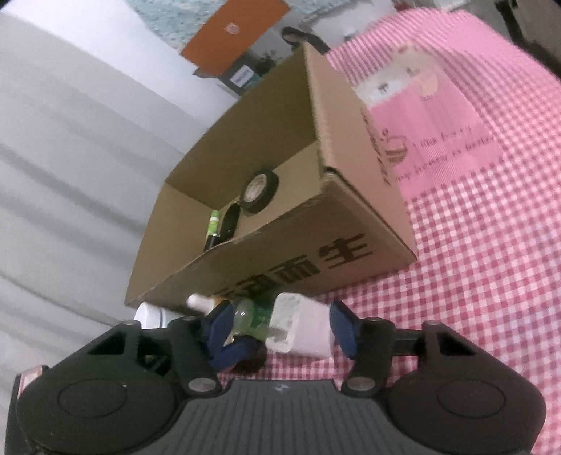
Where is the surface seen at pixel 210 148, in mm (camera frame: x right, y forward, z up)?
(-99, 367, 113)

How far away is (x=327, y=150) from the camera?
4.93 inches

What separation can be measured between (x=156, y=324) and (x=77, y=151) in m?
1.307

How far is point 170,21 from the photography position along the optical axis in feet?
4.240

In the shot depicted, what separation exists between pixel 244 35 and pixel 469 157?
1051 millimetres

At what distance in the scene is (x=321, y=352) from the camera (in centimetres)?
19.1

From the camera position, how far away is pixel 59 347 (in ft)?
2.564

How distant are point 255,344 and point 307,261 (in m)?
0.105

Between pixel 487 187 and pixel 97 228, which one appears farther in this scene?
pixel 97 228

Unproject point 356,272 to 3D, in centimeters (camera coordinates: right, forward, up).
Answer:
(5.6, 19.3, -3.2)

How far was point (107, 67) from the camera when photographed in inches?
40.40

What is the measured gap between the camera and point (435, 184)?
195mm

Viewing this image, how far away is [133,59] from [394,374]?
5.603 ft

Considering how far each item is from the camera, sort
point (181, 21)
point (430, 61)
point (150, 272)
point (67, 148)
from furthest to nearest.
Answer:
point (181, 21)
point (67, 148)
point (150, 272)
point (430, 61)

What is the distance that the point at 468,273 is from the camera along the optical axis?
148 mm

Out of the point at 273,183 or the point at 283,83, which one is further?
the point at 273,183

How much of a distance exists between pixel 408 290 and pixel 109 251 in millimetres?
1300

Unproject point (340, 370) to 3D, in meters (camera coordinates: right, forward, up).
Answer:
(0.046, 0.185, -0.109)

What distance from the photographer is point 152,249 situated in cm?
35.7

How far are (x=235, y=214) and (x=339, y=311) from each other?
0.315m

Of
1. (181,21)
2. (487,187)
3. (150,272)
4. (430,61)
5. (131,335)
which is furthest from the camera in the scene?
(181,21)

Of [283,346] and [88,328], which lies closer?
[283,346]

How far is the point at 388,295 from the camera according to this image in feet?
0.611
